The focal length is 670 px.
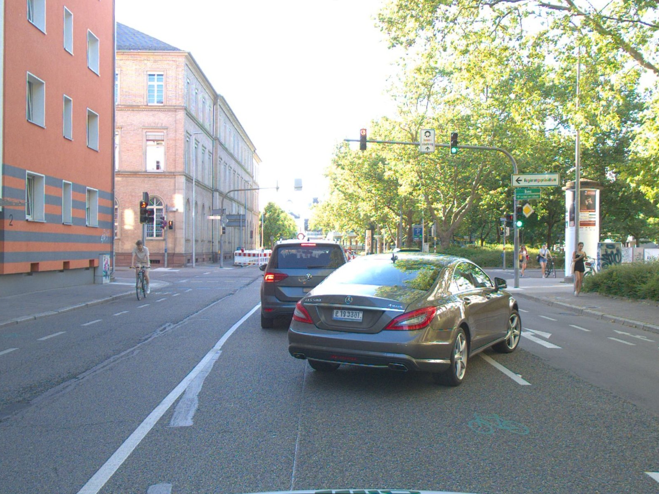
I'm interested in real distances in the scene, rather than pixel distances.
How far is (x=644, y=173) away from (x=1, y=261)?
17718 millimetres

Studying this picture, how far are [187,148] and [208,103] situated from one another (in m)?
8.57

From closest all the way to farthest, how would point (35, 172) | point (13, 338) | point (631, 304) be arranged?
point (13, 338), point (631, 304), point (35, 172)

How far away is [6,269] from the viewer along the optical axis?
58.9ft

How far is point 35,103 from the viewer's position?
2040 cm

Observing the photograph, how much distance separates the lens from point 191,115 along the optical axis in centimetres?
4619

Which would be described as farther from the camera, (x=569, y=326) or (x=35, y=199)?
(x=35, y=199)

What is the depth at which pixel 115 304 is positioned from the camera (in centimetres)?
1844

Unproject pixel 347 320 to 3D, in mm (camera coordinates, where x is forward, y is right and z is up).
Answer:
(6895, 189, -729)

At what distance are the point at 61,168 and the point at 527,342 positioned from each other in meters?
16.5

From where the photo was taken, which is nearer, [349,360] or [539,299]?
[349,360]

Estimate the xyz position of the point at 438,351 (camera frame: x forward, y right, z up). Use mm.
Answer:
(6837, 1123, -1021)

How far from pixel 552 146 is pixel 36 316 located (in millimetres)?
48994

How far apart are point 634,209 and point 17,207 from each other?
4839 cm

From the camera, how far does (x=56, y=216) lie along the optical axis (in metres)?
21.3

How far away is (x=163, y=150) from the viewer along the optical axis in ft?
146

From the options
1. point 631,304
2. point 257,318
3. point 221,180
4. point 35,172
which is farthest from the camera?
point 221,180

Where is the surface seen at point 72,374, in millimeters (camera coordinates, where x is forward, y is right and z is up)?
(8305, -3198, -1514)

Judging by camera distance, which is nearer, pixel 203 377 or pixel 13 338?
pixel 203 377

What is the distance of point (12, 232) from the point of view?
18252mm

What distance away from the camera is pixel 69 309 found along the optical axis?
16304mm

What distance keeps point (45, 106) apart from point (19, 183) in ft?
9.78

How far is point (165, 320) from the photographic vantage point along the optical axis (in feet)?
45.8
